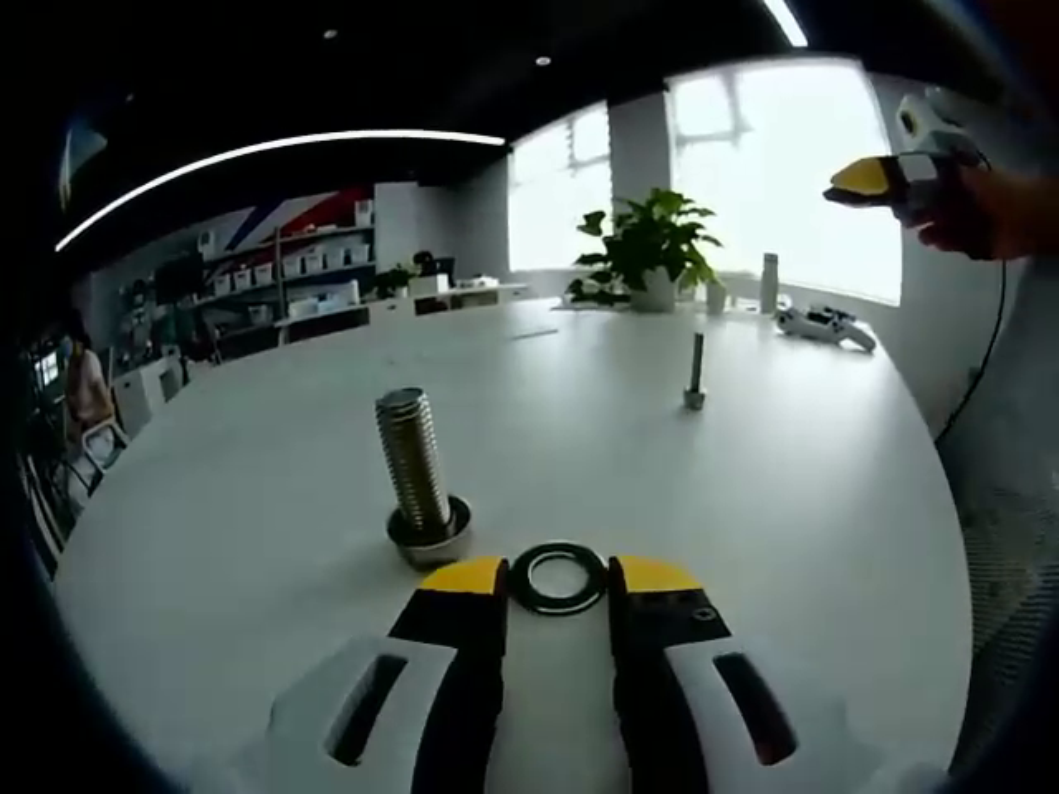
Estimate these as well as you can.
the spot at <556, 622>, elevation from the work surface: 0 mm
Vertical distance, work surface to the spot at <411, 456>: 47 mm
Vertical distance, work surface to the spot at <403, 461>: 46 mm
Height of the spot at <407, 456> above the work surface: 48 mm
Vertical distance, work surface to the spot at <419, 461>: 45 mm
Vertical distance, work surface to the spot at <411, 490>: 35 mm
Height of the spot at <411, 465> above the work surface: 44 mm
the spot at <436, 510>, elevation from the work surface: 24 mm
